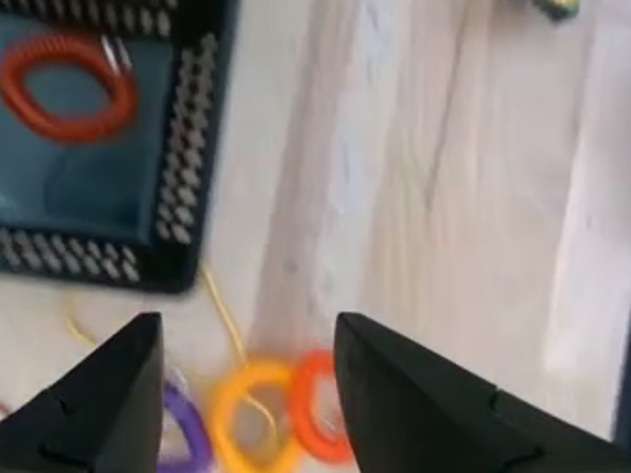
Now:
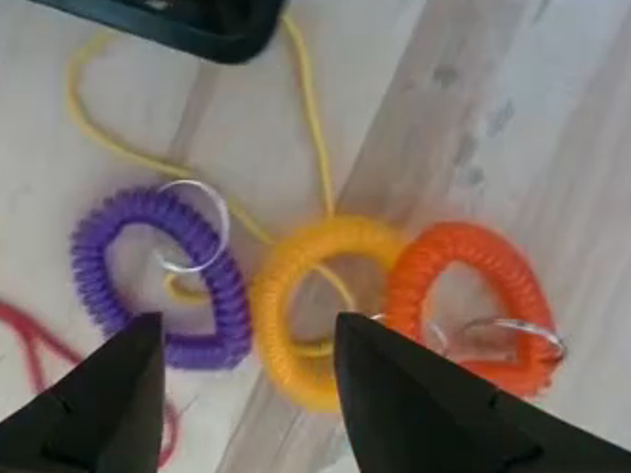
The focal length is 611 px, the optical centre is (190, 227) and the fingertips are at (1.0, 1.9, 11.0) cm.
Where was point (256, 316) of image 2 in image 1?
[214, 438]
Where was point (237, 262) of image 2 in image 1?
[196, 409]
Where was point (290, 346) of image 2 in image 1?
[239, 452]
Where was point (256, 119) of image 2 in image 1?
[189, 321]
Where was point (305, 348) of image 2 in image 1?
[249, 453]
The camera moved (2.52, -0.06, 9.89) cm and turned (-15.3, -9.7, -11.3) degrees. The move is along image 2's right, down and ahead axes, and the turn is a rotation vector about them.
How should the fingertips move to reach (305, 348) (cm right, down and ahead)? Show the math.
Same point in image 1: (249, 453)
Lens distortion: small
Without the rotation = (249, 453) rotated by (15.3, 9.7, 11.3) degrees = (320, 301)
Parallax in y = 301 - 348 = -47 px
Pixels from centre = 301 - 227 = 74 px
Depth = (focal length × move down - pixels from centre × move ahead) / parallax = (611 × (-0.06) - 74 × 9.89) / (-47) = (-36.66 - 731.86) / (-47) = -768.52 / (-47) = 16.4 cm
Right of the camera = (x - centre x) × depth / focal length = (305 - 190) × 16.4 / 611 = 3.1 cm
Down from the camera = (y - centre y) × depth / focal length = (348 - 227) × 16.4 / 611 = 3.2 cm
Offset = (right, down, depth) - fingertips = (3.1, 3.2, 16.4) - (1.0, 1.9, 11.0) = (2.1, 1.3, 5.4) cm
Between the fingers? no
